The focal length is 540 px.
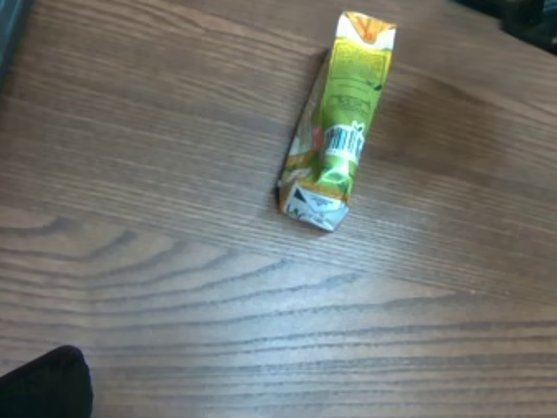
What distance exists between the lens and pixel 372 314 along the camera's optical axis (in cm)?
34.2

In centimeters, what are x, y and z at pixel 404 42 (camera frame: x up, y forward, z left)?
(12.8, 39.8, -9.6)

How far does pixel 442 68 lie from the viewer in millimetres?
396

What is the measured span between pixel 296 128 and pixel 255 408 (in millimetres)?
179

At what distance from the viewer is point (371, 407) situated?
32.9 centimetres

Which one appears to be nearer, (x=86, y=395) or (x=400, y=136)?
(x=86, y=395)

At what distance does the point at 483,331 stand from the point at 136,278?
0.224 metres

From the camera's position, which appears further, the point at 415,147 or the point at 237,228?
the point at 415,147

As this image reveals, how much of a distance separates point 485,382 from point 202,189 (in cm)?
22.2

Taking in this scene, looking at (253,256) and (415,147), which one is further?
(415,147)

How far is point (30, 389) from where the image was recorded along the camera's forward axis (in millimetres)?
88

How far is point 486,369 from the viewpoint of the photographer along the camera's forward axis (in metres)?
0.343

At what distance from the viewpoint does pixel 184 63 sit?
1.210ft

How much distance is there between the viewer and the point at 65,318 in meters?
0.322

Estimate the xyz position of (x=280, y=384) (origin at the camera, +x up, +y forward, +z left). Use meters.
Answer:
(-0.104, 0.326, -0.002)

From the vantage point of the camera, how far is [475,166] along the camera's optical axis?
37.8 cm

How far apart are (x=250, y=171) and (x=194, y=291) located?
8.3cm

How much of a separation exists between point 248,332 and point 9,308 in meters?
0.130

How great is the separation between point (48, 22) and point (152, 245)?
161 mm

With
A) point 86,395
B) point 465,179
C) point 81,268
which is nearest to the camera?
point 86,395

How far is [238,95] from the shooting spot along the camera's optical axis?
1.209 ft

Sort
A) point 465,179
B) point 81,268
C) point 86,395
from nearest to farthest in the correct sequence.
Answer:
point 86,395 < point 81,268 < point 465,179

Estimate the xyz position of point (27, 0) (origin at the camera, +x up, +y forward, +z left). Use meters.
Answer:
(0.125, 0.341, 0.148)
